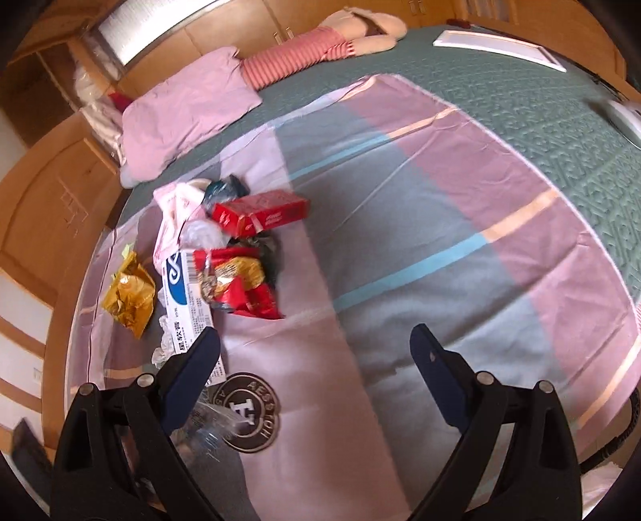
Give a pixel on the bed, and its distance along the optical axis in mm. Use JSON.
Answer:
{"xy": [401, 249], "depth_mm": 218}

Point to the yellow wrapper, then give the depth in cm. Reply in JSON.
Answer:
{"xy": [130, 295], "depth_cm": 29.1}

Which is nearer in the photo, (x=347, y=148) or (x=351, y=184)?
(x=351, y=184)

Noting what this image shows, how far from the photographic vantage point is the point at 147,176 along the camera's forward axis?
641 millimetres

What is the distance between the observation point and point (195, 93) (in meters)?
0.593

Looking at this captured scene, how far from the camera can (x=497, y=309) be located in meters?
0.156

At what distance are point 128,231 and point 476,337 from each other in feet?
2.437

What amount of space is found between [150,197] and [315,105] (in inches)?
20.10

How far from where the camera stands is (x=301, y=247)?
0.262m

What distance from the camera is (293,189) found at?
0.320 metres

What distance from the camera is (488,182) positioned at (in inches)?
8.45

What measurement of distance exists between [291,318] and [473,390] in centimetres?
17.7

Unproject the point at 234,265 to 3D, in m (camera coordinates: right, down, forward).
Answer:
(-0.078, 0.004, 0.223)

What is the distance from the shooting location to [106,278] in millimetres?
443

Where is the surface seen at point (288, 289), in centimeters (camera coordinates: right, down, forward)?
(-2.8, 2.8, 24.1)

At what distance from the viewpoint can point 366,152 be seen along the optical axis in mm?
309

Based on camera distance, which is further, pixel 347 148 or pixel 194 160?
pixel 194 160

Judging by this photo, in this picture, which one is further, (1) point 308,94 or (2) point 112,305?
(1) point 308,94

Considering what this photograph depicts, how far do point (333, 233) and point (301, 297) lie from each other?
2.96 inches
